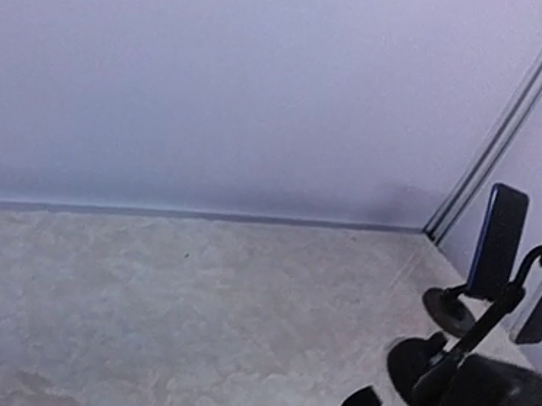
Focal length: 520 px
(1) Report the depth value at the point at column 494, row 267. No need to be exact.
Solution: 61 centimetres.
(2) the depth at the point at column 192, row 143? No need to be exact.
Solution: 56 centimetres.
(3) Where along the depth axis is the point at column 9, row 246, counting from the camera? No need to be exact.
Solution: 42 centimetres.
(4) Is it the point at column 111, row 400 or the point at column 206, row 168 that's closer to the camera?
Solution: The point at column 111, row 400.
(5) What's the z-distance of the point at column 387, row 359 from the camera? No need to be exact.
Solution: 53 centimetres.
